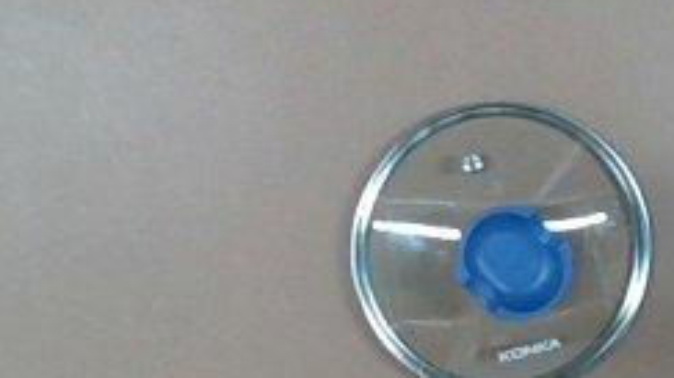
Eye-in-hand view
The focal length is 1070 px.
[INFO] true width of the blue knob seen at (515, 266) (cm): 6.2
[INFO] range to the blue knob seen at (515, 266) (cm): 57.3
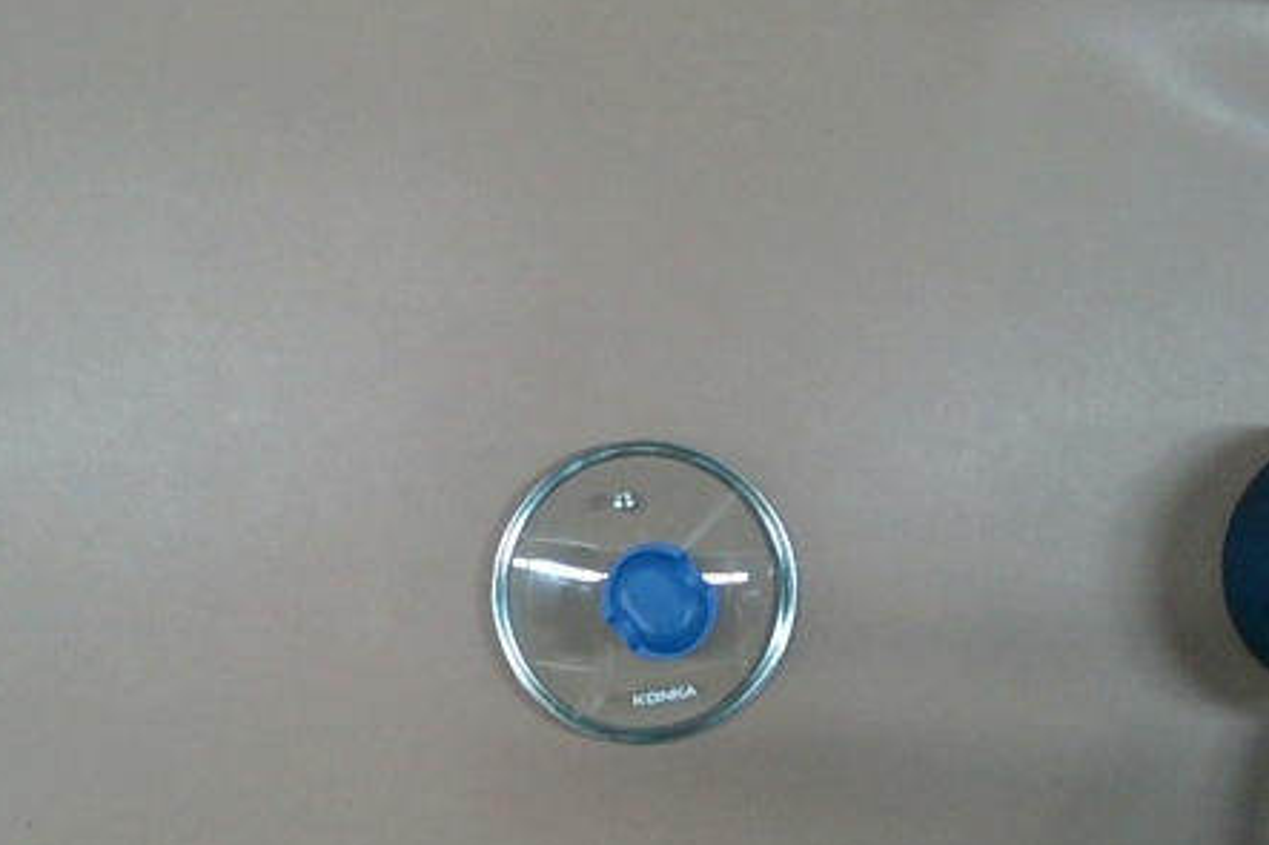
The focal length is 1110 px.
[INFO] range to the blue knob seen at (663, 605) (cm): 58.4
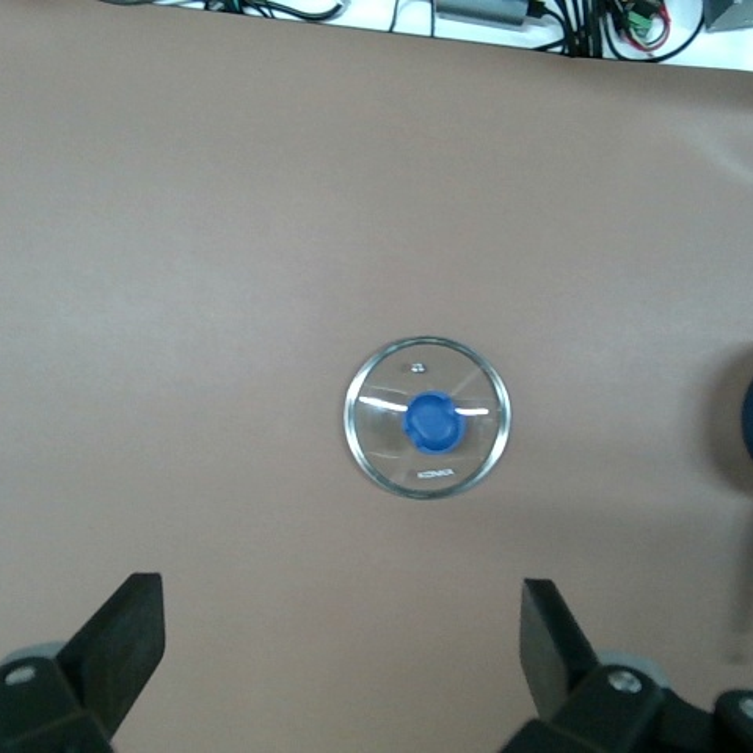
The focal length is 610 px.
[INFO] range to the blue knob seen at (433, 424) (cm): 59.5
